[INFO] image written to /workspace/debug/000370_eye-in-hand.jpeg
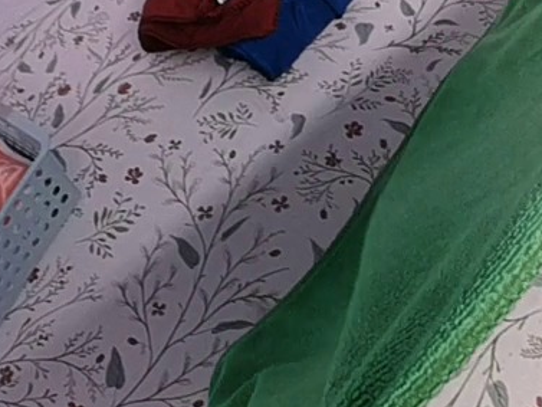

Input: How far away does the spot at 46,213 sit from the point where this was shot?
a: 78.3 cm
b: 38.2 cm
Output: b
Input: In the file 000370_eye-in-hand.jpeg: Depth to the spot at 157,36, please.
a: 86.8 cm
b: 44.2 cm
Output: b
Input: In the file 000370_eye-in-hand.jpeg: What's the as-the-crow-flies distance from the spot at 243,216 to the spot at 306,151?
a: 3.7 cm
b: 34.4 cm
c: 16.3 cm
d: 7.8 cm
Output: d
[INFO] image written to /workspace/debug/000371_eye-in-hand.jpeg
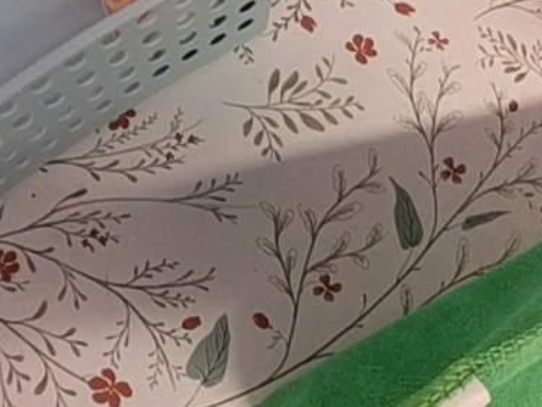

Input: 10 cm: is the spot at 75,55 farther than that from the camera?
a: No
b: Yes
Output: b
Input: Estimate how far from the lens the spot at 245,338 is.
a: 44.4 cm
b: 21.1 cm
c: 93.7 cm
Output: b
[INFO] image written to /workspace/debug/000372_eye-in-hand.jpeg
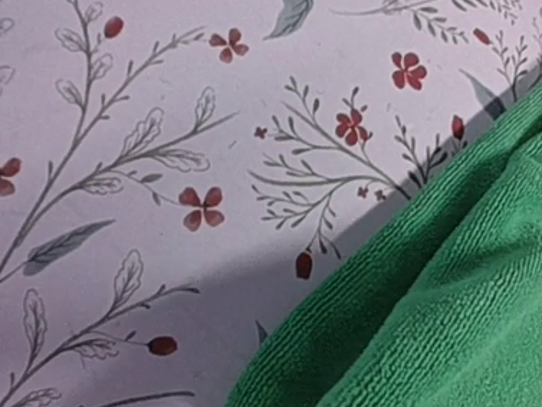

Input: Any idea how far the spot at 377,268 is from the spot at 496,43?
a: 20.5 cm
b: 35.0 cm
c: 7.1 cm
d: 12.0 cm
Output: d
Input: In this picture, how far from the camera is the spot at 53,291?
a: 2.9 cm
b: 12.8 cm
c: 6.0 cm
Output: b
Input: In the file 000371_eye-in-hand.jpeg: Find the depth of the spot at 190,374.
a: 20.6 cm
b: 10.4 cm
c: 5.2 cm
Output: a
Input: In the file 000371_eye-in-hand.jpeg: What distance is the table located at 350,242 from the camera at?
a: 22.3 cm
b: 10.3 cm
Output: a
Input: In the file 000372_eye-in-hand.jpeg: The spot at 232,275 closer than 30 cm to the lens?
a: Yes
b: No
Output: a
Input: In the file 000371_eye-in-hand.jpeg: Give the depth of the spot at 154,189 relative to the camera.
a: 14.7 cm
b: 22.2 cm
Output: b
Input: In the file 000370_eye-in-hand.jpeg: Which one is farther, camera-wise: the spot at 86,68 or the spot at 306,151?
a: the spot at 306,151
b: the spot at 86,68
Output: b
